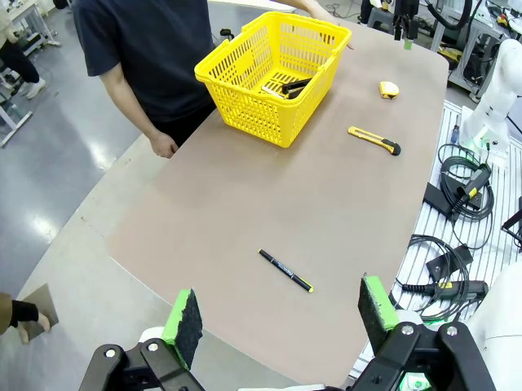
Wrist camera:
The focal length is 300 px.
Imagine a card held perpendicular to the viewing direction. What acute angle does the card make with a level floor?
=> 30 deg
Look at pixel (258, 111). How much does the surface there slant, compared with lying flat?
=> 82 deg
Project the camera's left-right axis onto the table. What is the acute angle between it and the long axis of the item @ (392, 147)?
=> 34 deg
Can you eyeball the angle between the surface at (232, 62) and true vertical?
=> 12 deg
